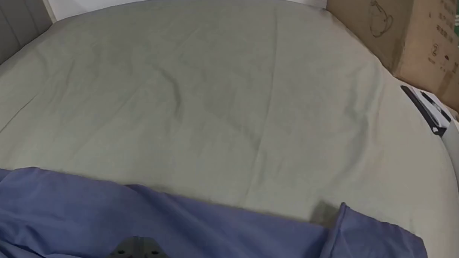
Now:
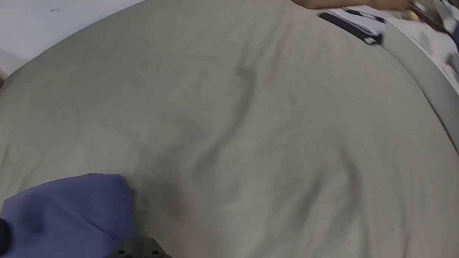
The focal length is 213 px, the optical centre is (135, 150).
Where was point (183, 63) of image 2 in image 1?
[297, 80]
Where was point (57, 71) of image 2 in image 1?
[132, 31]
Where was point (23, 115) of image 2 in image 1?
[85, 64]
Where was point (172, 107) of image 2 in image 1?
[293, 122]
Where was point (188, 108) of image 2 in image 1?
[309, 130]
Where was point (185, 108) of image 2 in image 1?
[307, 129]
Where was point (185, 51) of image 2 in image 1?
[296, 67]
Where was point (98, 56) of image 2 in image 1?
[189, 32]
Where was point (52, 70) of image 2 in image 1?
[124, 28]
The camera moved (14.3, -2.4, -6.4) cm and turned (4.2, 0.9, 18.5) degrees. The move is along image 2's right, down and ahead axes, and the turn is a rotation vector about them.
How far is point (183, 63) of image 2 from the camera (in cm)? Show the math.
Match in image 1: (297, 80)
Lens distortion: too large to triangulate
Depth by eye ≈ 37.9 cm
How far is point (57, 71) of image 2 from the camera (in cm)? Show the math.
Match in image 1: (132, 31)
Lens distortion: too large to triangulate
Depth by eye ≈ 67.4 cm
